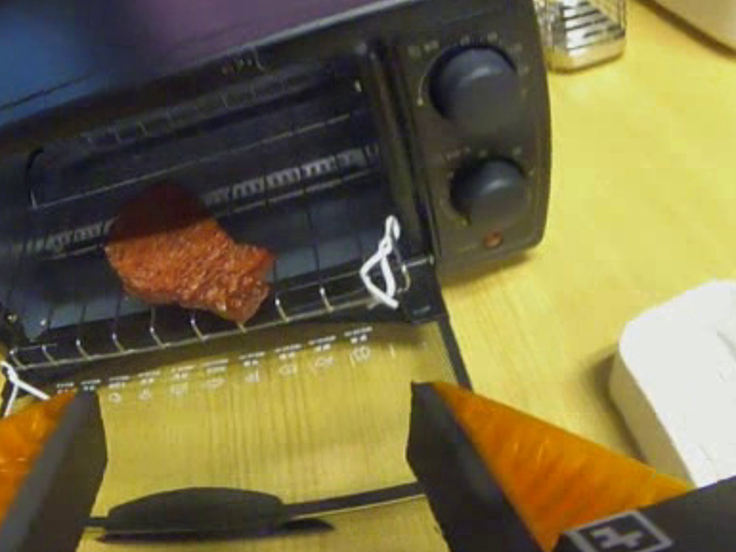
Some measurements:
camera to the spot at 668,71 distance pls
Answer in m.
The depth is 0.440 m.
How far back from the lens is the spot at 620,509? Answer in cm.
It's roughly 9.9 cm from the lens.
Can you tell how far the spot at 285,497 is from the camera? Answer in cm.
The spot at 285,497 sits about 27.7 cm away.
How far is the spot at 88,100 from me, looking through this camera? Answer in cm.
Approximately 21.1 cm.
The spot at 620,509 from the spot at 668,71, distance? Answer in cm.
They're about 45.3 cm apart.
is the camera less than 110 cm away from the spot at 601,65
yep
